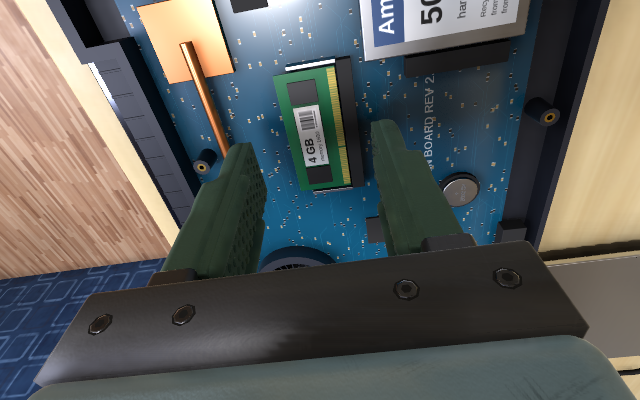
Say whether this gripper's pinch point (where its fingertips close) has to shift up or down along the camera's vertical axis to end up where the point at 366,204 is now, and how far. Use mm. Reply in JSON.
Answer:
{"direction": "down", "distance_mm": 22}

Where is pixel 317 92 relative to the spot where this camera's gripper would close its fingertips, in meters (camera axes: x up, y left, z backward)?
(0.034, -0.001, -0.011)

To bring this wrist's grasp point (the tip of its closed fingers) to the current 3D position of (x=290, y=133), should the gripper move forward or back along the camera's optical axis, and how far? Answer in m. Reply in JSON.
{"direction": "forward", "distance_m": 0.024}

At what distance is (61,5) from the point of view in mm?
137

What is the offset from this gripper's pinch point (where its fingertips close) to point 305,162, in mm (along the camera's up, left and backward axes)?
(2, 6, -32)

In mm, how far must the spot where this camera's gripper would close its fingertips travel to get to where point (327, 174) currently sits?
38

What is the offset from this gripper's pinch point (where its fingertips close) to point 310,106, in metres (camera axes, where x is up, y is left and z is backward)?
(0.028, 0.003, -0.013)

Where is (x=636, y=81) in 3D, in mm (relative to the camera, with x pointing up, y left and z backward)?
(69, -184, -192)

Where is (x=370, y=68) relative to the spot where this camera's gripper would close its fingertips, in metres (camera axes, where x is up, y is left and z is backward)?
(0.045, -0.027, -0.008)

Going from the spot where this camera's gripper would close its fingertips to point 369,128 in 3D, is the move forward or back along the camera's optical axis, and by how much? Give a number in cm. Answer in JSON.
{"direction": "forward", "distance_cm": 2.7}

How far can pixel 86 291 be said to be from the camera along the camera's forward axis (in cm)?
144.7

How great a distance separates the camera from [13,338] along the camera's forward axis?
1310 millimetres

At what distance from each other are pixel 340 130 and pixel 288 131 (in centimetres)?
2.8

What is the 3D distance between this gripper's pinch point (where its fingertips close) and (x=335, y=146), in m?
0.031

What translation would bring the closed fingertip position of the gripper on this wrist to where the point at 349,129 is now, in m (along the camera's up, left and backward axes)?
(0.018, -0.017, -0.021)

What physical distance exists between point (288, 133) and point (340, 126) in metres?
0.028

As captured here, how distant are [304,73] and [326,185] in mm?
65

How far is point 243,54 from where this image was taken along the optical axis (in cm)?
15.9

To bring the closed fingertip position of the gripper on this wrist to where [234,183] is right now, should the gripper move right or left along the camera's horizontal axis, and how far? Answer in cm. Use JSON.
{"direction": "left", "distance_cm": 2.9}

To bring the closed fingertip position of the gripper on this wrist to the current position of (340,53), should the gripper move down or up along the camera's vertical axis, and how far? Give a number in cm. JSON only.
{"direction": "up", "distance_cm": 5.1}
